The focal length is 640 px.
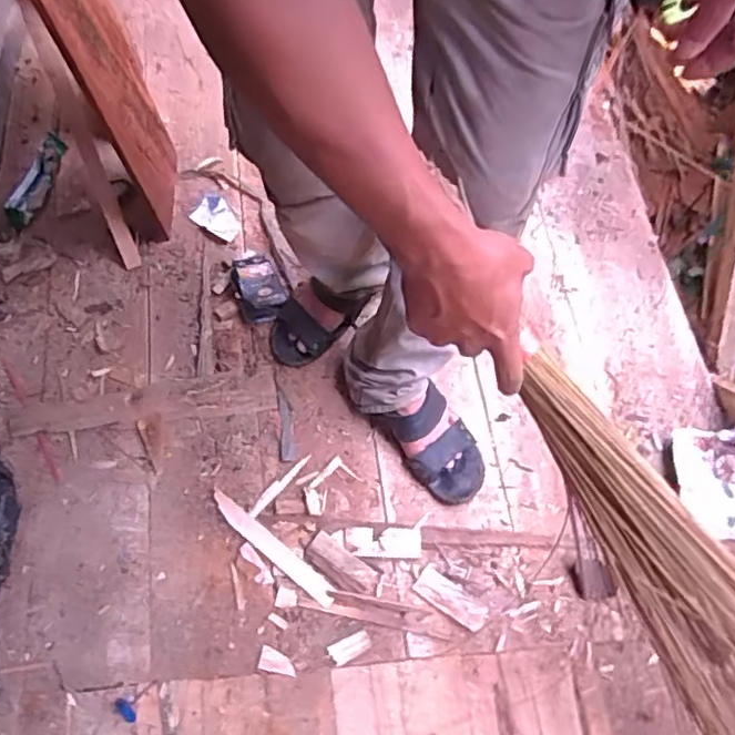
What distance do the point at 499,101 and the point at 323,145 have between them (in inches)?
10.55

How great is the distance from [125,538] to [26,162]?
32.68 inches

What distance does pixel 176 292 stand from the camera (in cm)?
109.7

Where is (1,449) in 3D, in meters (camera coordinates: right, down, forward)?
(-0.575, 0.129, 0.933)

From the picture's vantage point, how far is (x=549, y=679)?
86.6 centimetres

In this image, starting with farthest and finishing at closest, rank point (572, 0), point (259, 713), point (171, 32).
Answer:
point (171, 32) > point (259, 713) > point (572, 0)

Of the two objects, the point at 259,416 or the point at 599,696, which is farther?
the point at 259,416

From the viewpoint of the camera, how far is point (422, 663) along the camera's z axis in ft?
2.820

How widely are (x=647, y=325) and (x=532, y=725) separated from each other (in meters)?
0.641

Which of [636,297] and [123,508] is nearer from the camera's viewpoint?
[123,508]

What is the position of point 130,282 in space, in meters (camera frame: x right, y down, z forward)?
(-0.423, -0.149, 1.099)

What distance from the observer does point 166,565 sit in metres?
0.889

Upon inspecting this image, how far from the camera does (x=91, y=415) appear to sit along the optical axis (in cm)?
97.3

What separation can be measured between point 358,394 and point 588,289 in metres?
0.442

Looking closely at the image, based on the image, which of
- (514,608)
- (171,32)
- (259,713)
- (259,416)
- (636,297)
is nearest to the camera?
(259,713)

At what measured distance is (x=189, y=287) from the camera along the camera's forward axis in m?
1.101

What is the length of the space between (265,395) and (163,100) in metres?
0.737

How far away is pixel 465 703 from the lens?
0.845 metres

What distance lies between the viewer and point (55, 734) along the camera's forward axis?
77.9 centimetres

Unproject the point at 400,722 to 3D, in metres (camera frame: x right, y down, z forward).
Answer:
(0.040, 0.468, 0.827)

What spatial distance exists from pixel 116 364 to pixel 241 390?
217 millimetres

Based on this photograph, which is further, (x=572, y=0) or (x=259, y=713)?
(x=259, y=713)

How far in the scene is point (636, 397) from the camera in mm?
1058
